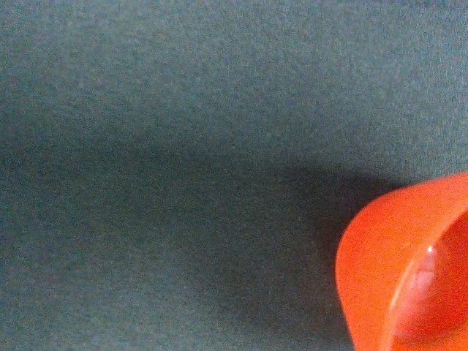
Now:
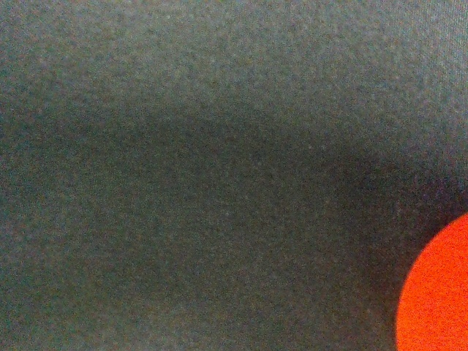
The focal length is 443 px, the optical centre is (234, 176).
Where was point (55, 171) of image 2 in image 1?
[94, 158]
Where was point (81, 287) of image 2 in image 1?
[116, 236]
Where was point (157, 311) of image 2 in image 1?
[169, 250]
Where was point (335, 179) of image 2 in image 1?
[285, 154]
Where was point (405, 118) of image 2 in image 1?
[331, 109]
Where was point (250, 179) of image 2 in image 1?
[227, 157]
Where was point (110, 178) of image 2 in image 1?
[131, 161]
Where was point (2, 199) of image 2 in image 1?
[59, 179]
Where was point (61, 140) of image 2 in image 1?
[96, 136]
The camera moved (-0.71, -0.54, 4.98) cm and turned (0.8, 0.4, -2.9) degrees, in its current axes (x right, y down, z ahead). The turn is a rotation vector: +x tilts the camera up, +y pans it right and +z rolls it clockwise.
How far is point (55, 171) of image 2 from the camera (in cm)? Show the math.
Same point in image 1: (94, 158)
Lens distortion: small
Without the rotation = (94, 158) rotated by (-0.8, -0.4, 2.9) degrees = (92, 157)
Disparity in x = 92 - 55 = 37 px
Pixels from centre = 92 - 234 = -142 px
Depth = (focal length * move right - pixels from centre * move ahead) / disparity = (443 * (-0.71) - (-142) * 4.98) / 37 = (-314.53 - (-707.16)) / 37 = 392.63 / 37 = 10.6 cm
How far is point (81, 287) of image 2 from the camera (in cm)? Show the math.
Same point in image 1: (116, 236)
Lens distortion: small
Without the rotation = (116, 236) rotated by (-0.8, -0.4, 2.9) degrees = (109, 236)
Disparity in y = 236 - 287 = -51 px
Pixels from centre = 236 - 176 = 60 px
Depth = (focal length * move down - pixels from centre * move ahead) / disparity = (443 * (-0.54) - 60 * 4.98) / (-51) = (-239.22 - 298.8) / (-51) = -538.02 / (-51) = 10.5 cm
